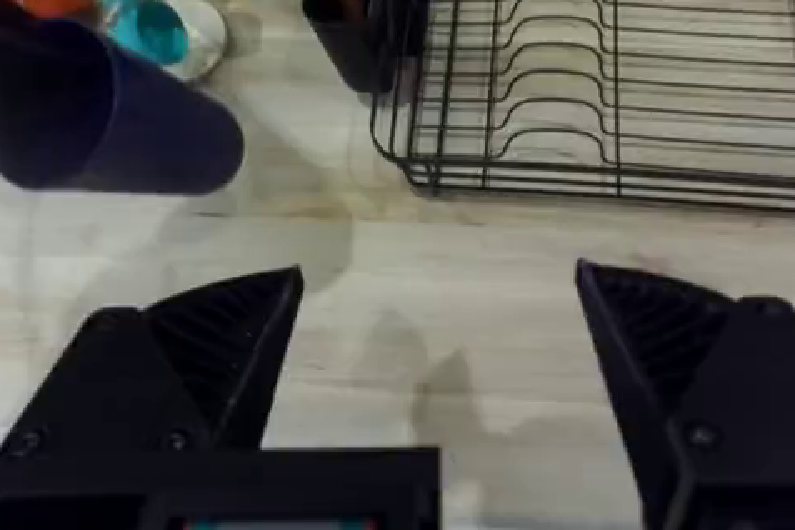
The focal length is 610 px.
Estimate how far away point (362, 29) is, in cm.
43.5
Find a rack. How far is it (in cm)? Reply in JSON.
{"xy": [647, 69], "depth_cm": 55.0}
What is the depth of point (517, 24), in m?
0.575
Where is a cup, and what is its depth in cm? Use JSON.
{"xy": [99, 124], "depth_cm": 26.4}
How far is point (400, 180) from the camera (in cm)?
52.8
